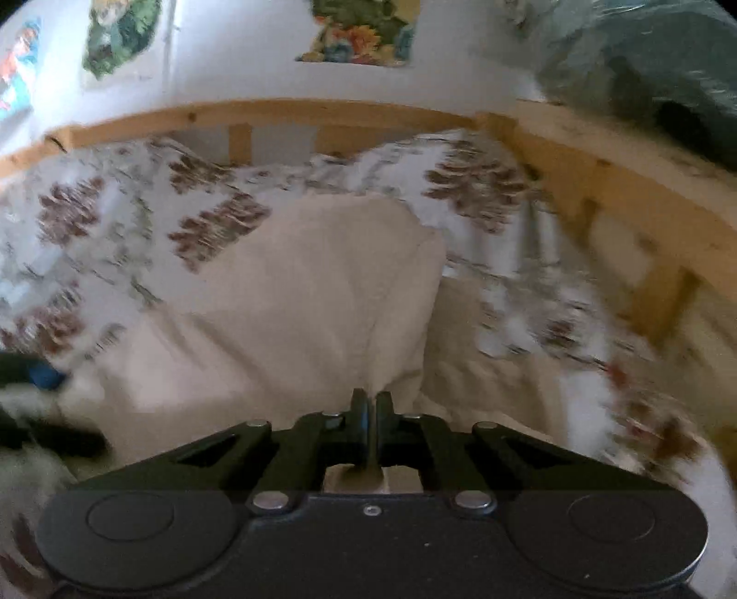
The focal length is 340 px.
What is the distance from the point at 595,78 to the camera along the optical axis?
0.855 feet

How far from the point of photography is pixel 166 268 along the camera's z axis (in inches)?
15.53

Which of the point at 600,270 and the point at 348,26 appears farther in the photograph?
the point at 348,26

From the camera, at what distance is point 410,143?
0.56 metres

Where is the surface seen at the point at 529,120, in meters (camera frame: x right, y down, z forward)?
(0.305, -0.383, 0.540)

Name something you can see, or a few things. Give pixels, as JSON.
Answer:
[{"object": "garment", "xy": [313, 286]}]

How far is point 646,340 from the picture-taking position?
26.7 centimetres

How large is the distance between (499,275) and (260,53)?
67.7 centimetres

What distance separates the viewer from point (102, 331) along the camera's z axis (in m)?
0.29

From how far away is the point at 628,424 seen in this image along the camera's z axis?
153mm

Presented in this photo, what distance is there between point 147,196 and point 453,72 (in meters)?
0.68

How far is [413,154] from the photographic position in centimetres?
52.4

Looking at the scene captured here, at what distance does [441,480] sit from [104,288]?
18.03 inches

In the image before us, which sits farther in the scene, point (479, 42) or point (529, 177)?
point (479, 42)

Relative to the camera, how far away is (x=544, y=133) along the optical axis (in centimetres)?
49.3

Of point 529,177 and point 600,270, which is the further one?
point 529,177

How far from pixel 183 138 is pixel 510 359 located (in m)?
0.77

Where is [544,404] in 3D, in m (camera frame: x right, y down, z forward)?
(0.103, 0.051, 0.184)
